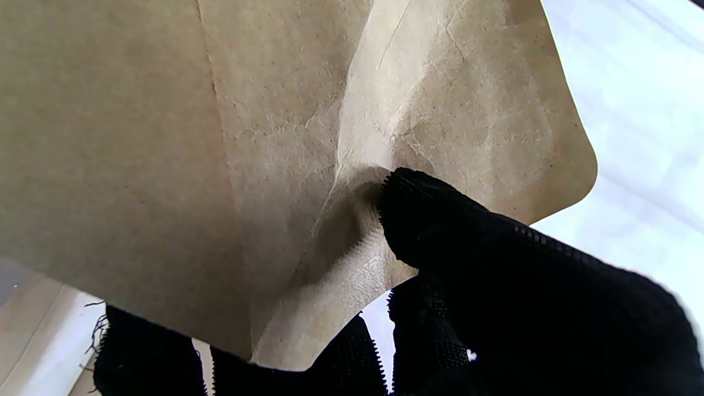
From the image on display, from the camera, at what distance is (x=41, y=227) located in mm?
58

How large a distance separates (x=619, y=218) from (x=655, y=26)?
52.7 centimetres

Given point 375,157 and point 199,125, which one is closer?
point 199,125

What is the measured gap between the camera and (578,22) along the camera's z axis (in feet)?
2.419

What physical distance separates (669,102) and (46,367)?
1.170 meters

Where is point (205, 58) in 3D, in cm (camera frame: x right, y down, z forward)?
(-3.2, -3.0, 7.3)

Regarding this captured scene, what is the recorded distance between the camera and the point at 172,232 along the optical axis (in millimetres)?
70

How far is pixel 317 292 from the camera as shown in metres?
0.092

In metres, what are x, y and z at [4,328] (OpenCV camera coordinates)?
(-0.430, 0.162, 0.398)

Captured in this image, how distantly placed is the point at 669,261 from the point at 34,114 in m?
0.800

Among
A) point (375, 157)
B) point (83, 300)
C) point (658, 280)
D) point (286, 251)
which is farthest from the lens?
point (658, 280)

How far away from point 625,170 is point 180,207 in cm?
77.5

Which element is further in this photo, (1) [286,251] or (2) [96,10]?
(1) [286,251]

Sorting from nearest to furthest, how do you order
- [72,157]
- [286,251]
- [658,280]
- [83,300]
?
[72,157] < [286,251] < [83,300] < [658,280]

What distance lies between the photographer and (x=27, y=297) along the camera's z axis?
407 millimetres

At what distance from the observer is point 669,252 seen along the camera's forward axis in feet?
1.942

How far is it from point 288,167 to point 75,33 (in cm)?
4.8

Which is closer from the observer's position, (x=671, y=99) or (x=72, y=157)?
(x=72, y=157)

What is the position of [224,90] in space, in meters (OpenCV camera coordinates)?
(-0.028, -0.024, 0.075)

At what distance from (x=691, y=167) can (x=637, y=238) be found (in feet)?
0.759

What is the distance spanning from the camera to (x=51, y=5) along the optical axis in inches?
2.32

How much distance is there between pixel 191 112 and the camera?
7.1 cm

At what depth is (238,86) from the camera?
7.7cm
